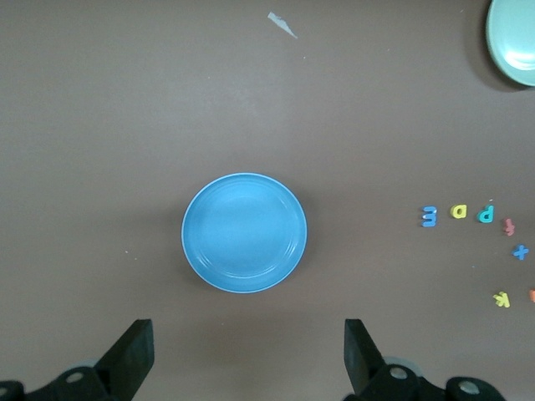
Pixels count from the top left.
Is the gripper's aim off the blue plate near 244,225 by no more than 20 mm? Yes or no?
No
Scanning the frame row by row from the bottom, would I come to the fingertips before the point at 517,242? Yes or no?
Yes.
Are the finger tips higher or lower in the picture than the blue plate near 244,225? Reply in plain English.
The finger tips are lower in the picture.
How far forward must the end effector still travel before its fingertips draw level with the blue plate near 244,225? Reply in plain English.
Ignoring sideways offset, the blue plate near 244,225 is ahead of the fingertips along the gripper's pointing direction by 36.6 cm.
